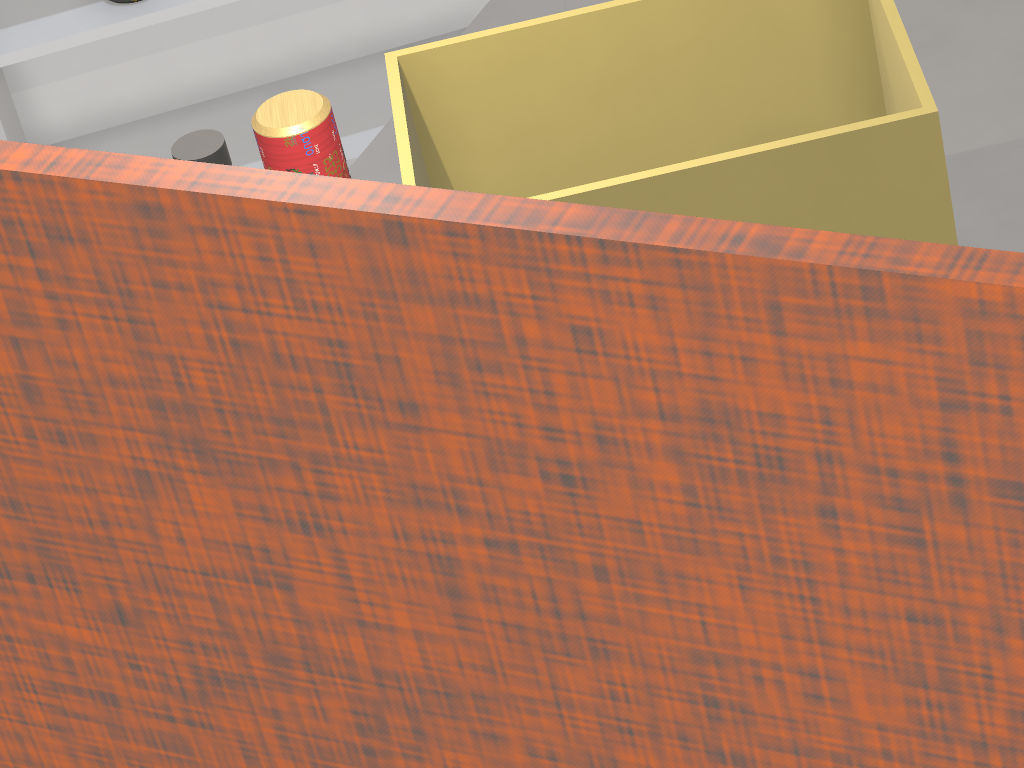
depth margin the surface at x=339, y=170 over the surface at x=911, y=92:
0.28 m.
the surface at x=495, y=154 depth:
2.02 m.
the surface at x=596, y=119 depth estimate:
2.01 m.
the surface at x=770, y=171 observed depth:
1.82 m.
